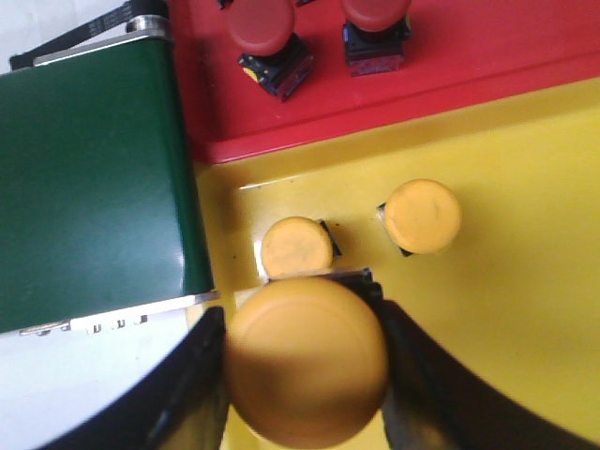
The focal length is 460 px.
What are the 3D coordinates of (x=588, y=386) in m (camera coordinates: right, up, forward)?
(0.179, -0.106, 0.285)

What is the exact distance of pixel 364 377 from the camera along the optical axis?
95 millimetres

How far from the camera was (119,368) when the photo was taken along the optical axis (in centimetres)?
32.7

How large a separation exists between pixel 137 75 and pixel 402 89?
16.9cm

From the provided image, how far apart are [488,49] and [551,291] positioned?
0.16m

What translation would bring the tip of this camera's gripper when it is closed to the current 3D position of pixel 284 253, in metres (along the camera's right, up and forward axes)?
(-0.009, 0.012, 0.123)

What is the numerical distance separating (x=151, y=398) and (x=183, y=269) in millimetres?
182

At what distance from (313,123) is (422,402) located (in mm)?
229

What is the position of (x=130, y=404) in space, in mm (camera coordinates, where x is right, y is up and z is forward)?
(-26, -30, 73)

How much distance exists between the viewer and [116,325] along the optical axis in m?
0.26

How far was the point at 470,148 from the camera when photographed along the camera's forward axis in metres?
0.30

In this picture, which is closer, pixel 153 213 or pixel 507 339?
pixel 153 213

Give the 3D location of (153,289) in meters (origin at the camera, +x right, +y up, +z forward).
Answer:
(-0.079, -0.041, 0.254)

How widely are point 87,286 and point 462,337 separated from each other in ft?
0.75

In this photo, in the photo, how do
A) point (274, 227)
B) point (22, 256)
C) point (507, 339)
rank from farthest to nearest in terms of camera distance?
point (507, 339), point (22, 256), point (274, 227)

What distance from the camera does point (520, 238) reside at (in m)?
0.30

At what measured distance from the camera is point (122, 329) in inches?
12.95

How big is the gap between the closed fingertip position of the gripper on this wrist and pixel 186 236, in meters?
0.15

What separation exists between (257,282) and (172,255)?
0.255ft

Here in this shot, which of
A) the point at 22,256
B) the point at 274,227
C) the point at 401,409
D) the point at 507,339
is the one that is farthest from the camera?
the point at 507,339

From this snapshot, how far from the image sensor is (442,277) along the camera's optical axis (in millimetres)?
301

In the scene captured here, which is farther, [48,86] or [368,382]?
[48,86]

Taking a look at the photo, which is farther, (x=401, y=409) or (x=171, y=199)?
(x=171, y=199)

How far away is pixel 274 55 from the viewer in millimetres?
277

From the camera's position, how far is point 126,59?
0.870 ft

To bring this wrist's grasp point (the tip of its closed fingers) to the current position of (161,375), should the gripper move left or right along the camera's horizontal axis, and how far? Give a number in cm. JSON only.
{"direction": "left", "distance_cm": 2.7}

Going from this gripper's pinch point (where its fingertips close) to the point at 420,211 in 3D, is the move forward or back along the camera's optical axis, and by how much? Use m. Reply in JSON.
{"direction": "forward", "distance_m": 0.117}
